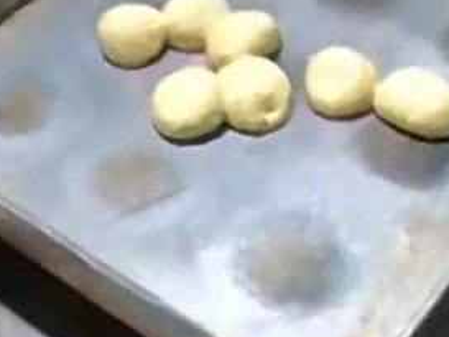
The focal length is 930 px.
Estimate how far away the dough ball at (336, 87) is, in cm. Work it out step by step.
Opposite edges: (341, 46), (341, 119)
True size: about 5.4 cm
Apparent size = 119 - 46 = 73 px
Distance = focal length * true size / apparent size = 930 * 5.4 / 73 = 68.8 cm
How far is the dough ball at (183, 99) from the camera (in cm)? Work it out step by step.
Opposite edges: (186, 66), (186, 143)
True size: about 5.6 cm
Apparent size = 143 - 66 = 77 px
Distance = focal length * true size / apparent size = 930 * 5.6 / 77 = 67.6 cm
